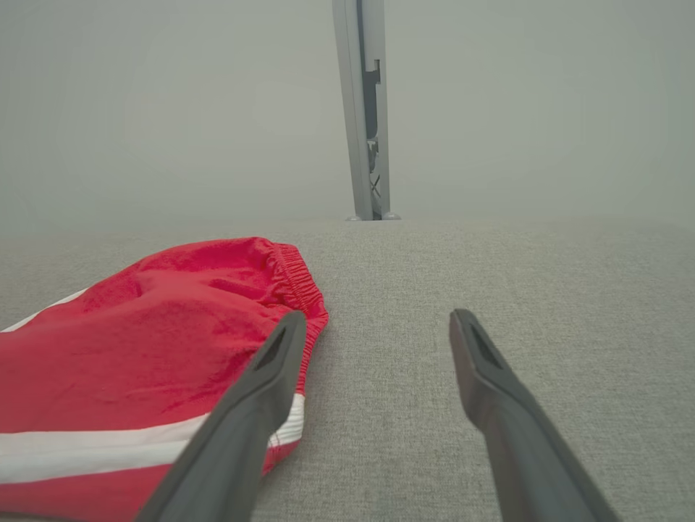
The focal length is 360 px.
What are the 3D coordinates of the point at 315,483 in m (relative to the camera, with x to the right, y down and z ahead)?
(-0.015, 0.104, 0.159)

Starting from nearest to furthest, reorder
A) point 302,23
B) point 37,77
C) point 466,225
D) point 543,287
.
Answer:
1. point 543,287
2. point 466,225
3. point 302,23
4. point 37,77

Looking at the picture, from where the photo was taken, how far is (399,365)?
21.1cm

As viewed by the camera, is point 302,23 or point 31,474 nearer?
point 31,474

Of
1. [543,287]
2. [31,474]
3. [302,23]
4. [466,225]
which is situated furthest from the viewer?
[302,23]

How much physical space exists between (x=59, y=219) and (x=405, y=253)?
81.8 cm

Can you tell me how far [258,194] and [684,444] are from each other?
0.71 meters

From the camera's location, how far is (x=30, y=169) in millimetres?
743

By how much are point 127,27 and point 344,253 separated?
566 millimetres

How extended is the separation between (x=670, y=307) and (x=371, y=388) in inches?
9.07

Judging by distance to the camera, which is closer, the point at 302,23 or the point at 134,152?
the point at 302,23

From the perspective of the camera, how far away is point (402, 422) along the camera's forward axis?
0.586ft

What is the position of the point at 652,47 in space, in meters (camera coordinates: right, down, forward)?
(0.473, -0.334, 0.530)

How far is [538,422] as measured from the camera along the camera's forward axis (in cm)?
6.4

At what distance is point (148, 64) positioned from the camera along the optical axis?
0.63m

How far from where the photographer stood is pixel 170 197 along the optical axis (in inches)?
29.63

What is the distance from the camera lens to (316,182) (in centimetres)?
71.1

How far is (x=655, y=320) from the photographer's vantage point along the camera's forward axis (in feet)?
0.75

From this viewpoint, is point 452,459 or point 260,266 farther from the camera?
point 260,266

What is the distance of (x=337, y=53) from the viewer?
598 millimetres

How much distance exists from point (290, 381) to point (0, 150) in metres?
0.95

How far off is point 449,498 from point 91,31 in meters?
0.81

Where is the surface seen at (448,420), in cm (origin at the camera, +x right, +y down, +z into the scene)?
(5.3, 8.3, 17.7)
